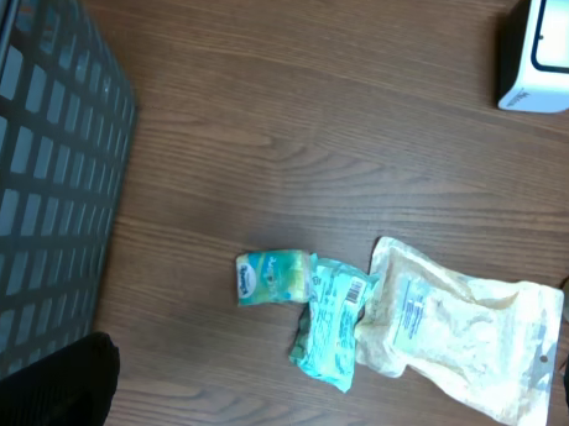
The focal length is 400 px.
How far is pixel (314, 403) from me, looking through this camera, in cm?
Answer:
approximately 44.0 centimeters
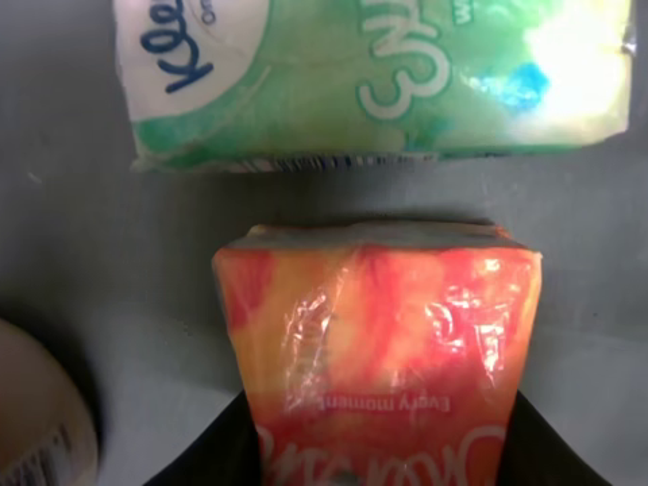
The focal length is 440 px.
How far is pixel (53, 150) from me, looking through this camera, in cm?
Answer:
approximately 10.0 centimeters
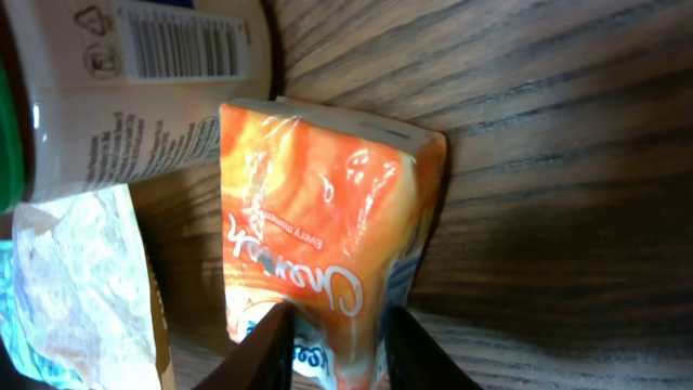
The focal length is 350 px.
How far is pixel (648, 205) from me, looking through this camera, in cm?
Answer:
approximately 6.6 centimeters
